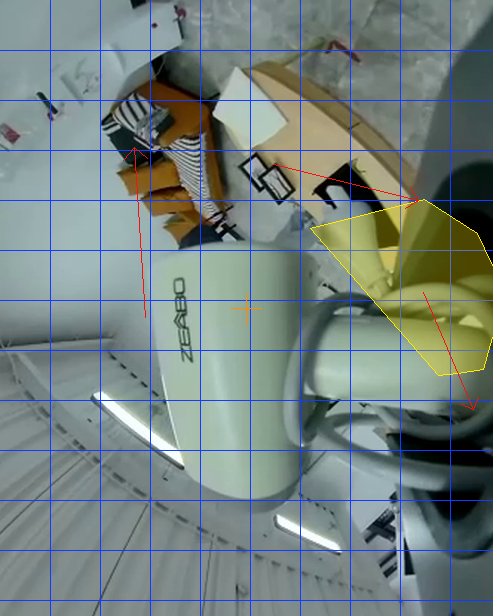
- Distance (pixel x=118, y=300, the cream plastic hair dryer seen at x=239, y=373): 12.0 feet.
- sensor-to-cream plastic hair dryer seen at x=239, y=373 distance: 0.3 feet.
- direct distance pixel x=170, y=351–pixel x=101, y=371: 11.7 feet.
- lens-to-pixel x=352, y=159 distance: 2.0 feet.
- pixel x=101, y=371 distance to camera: 9.5 feet.
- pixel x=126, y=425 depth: 5.9 feet.
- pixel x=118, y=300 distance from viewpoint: 10.6 feet.
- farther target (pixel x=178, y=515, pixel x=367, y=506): Pixel x=367, y=506.
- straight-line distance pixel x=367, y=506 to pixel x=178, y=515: 13.7 feet.
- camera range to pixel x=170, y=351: 0.3 feet.
